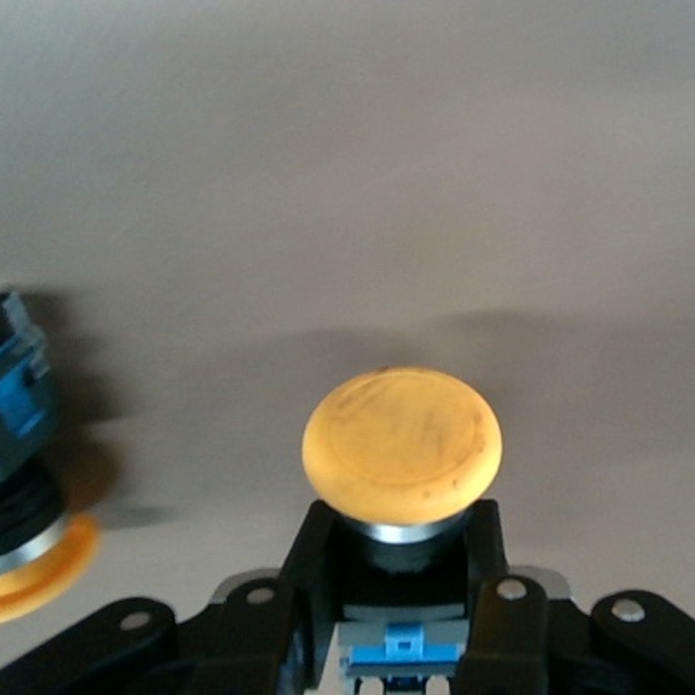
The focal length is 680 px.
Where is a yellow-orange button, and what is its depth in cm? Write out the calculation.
Pixel: (402, 460)
Edges: (304, 446), (502, 446)
Span in pixels = 502 - 304 = 198 px
True span ≈ 4.0 cm
Distance from the camera = focal length · true span / span in pixels = 680 · 4.0 / 198 = 13.7 cm
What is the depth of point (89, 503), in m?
0.20
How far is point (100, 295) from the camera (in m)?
0.17
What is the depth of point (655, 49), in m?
0.15
